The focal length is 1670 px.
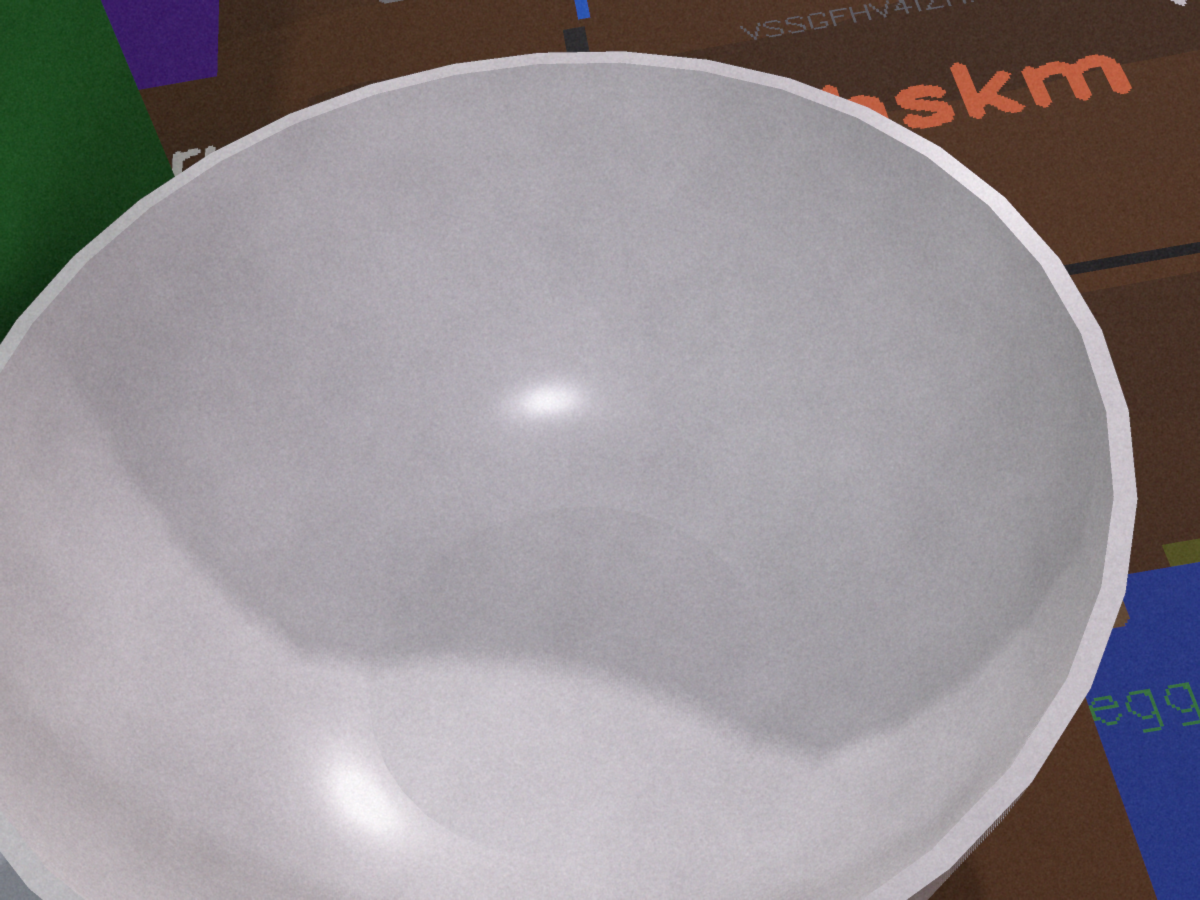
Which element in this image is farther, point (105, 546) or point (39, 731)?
point (105, 546)

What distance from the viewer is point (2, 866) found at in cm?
28.3

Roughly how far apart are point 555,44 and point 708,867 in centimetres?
21.6

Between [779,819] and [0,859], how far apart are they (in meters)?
0.132

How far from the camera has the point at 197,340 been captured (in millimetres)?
292

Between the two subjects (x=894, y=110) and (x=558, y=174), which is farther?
(x=894, y=110)

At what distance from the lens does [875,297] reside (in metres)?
0.286

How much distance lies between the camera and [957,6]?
39.3 centimetres

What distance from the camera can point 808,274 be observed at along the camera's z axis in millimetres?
294

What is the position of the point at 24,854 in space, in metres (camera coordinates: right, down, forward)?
(-0.071, 0.050, 0.207)

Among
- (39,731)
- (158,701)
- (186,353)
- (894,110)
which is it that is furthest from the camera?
(894,110)

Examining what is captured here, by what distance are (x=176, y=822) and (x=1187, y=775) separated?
159 millimetres

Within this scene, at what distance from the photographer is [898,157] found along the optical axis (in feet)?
0.886

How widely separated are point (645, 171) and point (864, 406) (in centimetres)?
5.8

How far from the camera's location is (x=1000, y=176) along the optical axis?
0.357m

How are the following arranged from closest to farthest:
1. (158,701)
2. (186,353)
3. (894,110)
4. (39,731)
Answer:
1. (39,731)
2. (158,701)
3. (186,353)
4. (894,110)

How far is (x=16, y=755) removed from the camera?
0.234m

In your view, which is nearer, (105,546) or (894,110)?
(105,546)

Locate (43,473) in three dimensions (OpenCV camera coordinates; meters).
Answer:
(-0.089, 0.004, 0.267)

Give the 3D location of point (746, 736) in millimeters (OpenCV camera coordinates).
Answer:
(24, 48, 278)

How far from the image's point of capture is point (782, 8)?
400mm

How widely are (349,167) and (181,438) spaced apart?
5.6 centimetres
